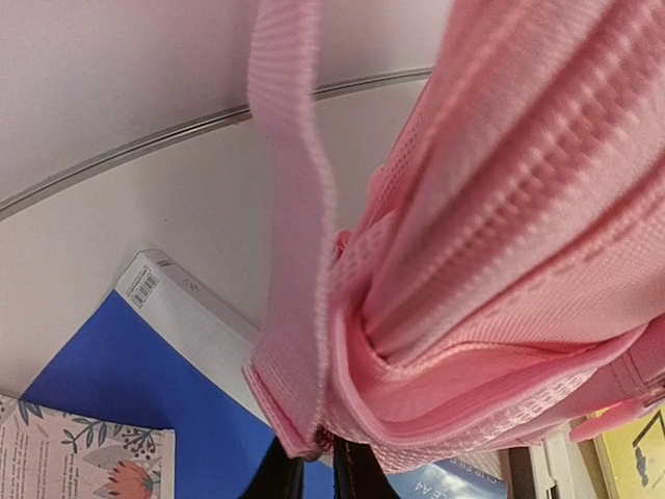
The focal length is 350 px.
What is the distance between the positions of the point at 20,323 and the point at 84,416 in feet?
0.34

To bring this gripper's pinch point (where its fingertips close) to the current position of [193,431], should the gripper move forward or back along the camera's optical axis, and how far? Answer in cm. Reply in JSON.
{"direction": "forward", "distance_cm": 9.7}

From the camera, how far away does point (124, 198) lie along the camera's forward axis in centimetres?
28.9

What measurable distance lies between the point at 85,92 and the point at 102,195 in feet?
0.35

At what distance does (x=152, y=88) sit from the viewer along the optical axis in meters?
0.32

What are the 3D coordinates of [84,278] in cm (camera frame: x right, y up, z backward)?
(-19.4, -2.8, -24.2)

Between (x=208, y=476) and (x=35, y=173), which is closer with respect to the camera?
(x=208, y=476)

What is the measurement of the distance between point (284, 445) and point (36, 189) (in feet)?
1.25

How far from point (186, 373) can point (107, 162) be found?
242mm

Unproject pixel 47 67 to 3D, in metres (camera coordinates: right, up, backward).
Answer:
(-0.254, 0.162, -0.228)

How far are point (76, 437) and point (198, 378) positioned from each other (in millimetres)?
93

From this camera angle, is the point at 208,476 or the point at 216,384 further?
the point at 216,384

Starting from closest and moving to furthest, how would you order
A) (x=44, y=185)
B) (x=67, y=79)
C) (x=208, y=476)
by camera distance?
1. (x=208, y=476)
2. (x=67, y=79)
3. (x=44, y=185)

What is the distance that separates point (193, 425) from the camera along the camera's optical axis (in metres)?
0.19

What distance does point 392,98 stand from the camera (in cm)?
42.4

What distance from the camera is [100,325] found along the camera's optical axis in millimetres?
222

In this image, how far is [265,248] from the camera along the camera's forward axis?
27.9 cm

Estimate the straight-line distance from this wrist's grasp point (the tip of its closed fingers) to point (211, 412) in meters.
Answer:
0.14

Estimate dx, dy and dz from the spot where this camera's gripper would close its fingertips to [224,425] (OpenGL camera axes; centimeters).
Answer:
(-6.2, -6.2, -10.1)

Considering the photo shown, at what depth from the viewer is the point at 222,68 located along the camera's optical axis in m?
0.34

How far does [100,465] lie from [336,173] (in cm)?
30.6

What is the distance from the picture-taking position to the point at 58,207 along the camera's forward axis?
0.28 m

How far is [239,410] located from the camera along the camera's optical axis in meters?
0.20

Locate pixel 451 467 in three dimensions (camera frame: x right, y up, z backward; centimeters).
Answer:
(8.1, -14.2, -18.4)

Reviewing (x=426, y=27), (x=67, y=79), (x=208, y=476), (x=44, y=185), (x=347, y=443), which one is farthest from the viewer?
(x=426, y=27)

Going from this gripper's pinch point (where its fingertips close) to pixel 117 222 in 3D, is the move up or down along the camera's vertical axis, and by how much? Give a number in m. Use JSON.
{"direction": "up", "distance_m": 0.070}

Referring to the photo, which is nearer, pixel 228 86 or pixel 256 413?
pixel 256 413
